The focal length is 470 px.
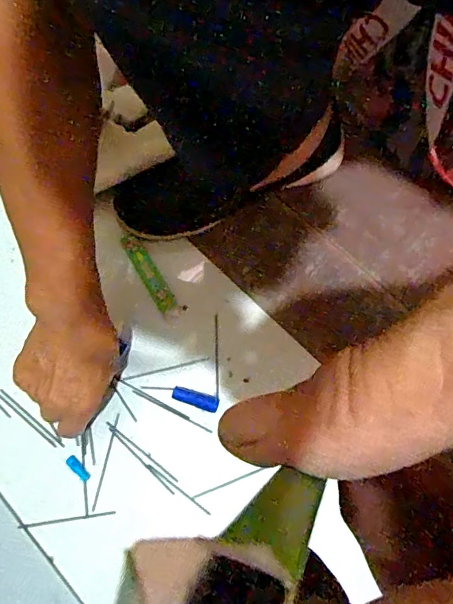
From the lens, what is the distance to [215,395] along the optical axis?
0.48 m

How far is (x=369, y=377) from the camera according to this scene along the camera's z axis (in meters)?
0.08

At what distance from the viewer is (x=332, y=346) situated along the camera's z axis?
0.49m

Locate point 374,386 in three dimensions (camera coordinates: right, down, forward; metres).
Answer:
(0.024, 0.013, 0.076)

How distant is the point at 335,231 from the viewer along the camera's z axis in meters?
0.54

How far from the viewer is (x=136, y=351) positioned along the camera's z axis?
492 mm

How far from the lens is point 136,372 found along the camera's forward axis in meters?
0.48

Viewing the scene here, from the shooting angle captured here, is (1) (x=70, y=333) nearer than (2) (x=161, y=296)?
Yes

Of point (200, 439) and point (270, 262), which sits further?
point (270, 262)

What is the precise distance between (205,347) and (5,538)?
25.5cm

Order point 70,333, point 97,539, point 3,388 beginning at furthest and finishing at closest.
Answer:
point 3,388 → point 97,539 → point 70,333

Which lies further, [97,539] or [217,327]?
[217,327]

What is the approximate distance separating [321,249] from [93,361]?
11.09 inches

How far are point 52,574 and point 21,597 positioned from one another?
0.097 feet

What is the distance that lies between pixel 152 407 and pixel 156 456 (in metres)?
0.05

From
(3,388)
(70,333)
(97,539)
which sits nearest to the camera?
(70,333)

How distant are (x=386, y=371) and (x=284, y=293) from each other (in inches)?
17.49

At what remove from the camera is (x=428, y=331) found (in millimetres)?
72

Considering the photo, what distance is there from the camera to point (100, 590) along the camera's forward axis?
0.42 m

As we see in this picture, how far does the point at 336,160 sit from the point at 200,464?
36.3cm

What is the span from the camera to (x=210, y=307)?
0.51 metres

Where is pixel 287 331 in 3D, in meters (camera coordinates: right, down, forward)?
(0.064, 0.031, 0.500)

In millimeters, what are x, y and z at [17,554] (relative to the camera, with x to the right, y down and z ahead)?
(-189, 229, 429)
